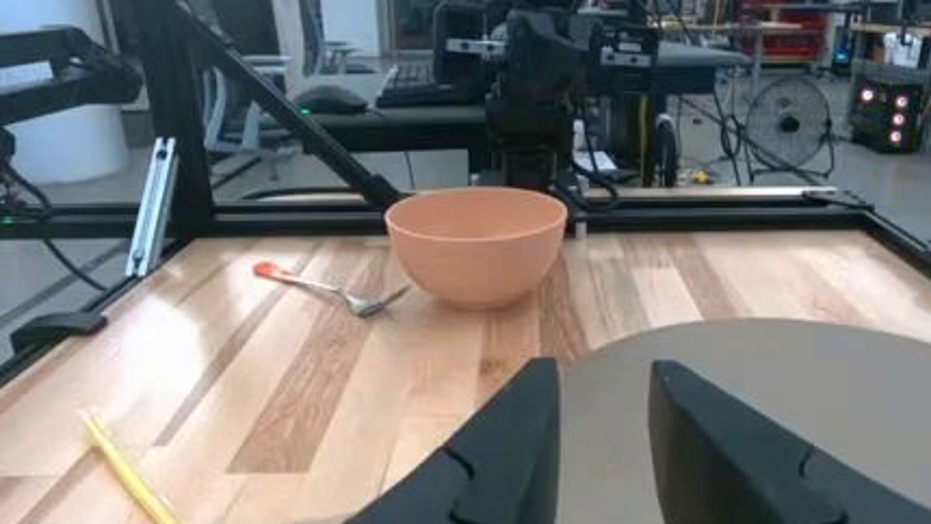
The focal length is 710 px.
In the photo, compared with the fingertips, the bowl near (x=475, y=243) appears higher.
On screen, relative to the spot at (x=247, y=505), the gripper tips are higher.
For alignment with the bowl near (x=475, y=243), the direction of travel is left.
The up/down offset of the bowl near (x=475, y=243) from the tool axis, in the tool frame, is 11.0 centimeters down.
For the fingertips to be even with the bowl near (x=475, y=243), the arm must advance 39.9 centimeters.
